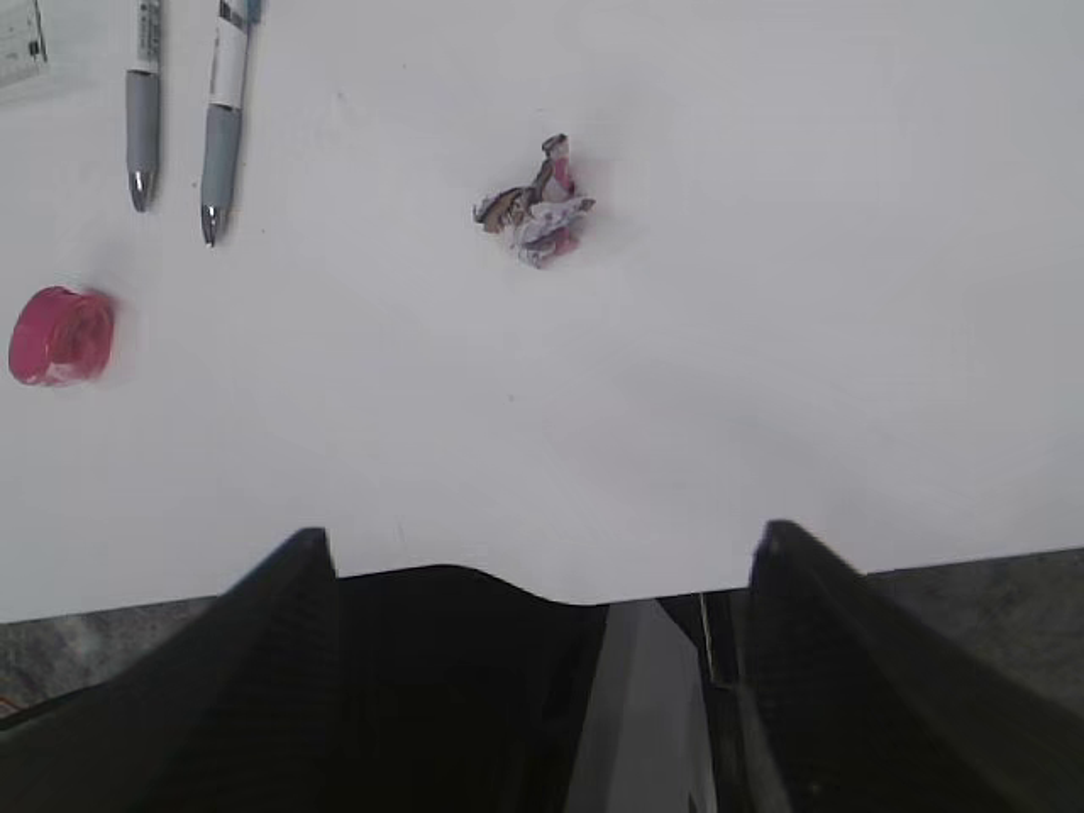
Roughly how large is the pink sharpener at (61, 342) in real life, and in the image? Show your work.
Actual span ≈ 3.9 cm
Edge pixels: (57, 384), (67, 288)
Span in the image = sqrt((67 - 57)^2 + (384 - 288)^2) = 97 px
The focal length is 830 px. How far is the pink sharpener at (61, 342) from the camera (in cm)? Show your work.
Distance from the camera = focal length * actual span / span in the image = 830 * 3.9 / 97 = 33.4 cm
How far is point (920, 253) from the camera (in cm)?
29.8
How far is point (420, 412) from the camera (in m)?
0.340
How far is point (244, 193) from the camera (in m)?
0.344
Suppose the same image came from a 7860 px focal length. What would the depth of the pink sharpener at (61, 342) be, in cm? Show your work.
Distance from the camera = focal length * actual span / span in the image = 7860 * 3.9 / 97 = 316.0 cm
